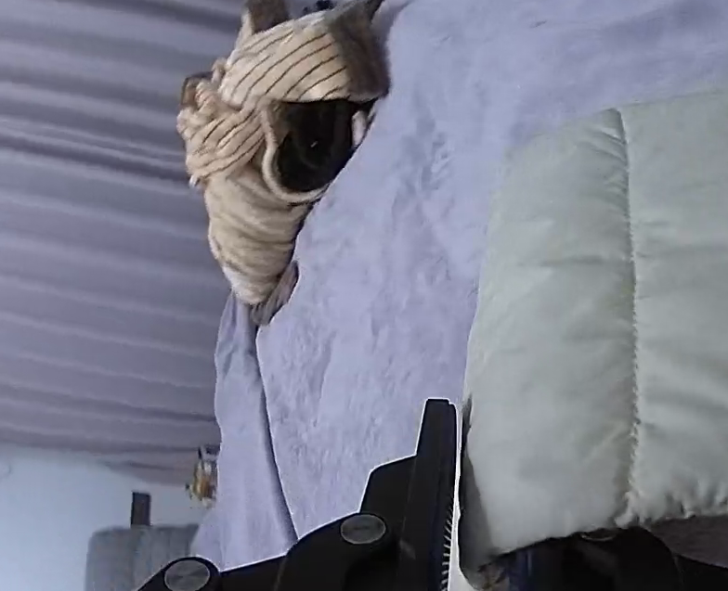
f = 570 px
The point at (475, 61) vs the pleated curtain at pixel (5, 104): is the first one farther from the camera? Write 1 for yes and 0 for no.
0
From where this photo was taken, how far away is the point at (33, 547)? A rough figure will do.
About 6ft.
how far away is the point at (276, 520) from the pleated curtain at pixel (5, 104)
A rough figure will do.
Around 5ft.
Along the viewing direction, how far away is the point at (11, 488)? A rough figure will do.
It's about 7ft away.
